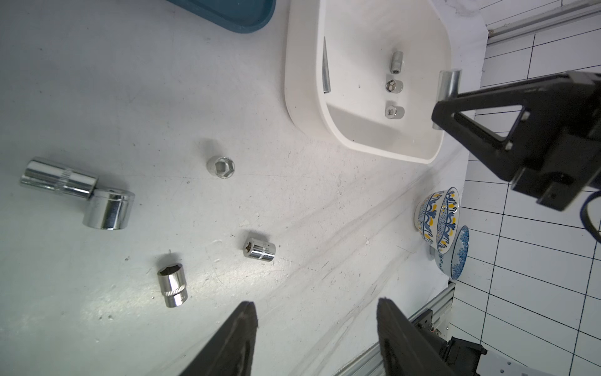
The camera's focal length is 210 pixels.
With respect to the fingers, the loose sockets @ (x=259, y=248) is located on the left.
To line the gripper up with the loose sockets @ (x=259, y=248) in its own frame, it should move 4.4 centimeters left and 4.7 centimeters down.
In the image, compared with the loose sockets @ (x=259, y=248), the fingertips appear lower.
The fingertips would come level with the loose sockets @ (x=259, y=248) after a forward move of 8.7 centimeters.
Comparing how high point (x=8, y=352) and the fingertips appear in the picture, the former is lower.
